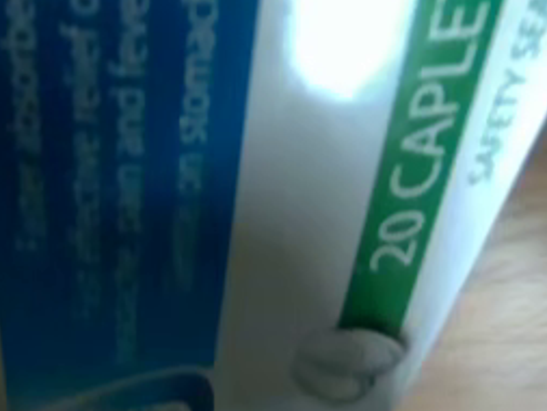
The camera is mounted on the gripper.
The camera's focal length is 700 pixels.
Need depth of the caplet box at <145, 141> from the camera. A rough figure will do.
2 inches
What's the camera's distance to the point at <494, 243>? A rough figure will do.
7 inches
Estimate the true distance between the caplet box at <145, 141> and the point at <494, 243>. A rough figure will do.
5 inches
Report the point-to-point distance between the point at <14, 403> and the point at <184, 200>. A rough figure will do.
1 inch
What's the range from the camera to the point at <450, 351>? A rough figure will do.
7 inches
